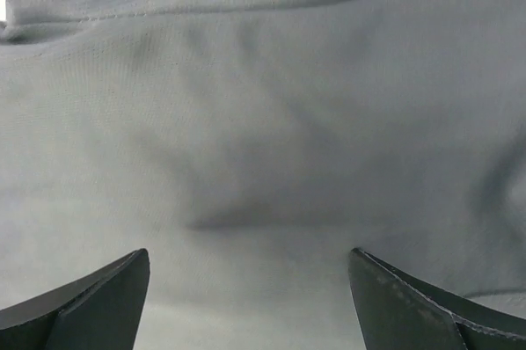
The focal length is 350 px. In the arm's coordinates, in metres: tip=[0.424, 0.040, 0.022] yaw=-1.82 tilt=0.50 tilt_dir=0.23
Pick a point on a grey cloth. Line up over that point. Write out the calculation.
Grey cloth: at (249, 141)
Spot straight below the gripper: (255, 244)
Error right in the image ~ -0.003 m
Error up in the image ~ 0.048 m
Image right, in the arm's axes = (cos(yaw), sin(yaw)) = (cos(-1.82), sin(-1.82)) = (-0.247, -0.969)
Image up, in the arm's axes = (-sin(yaw), cos(yaw)) = (0.969, -0.247)
Move = error right * image right + error up * image up = -0.003 * (-0.247, -0.969) + 0.048 * (0.969, -0.247) = (0.047, -0.009) m
Goal = tip + move = (0.424, 0.040) + (0.047, -0.009) = (0.471, 0.031) m
Length of the move = sqrt(0.047**2 + (-0.009)**2) = 0.048 m
Already lined up (within 0.02 m)? 0.048 >= 0.02, so no
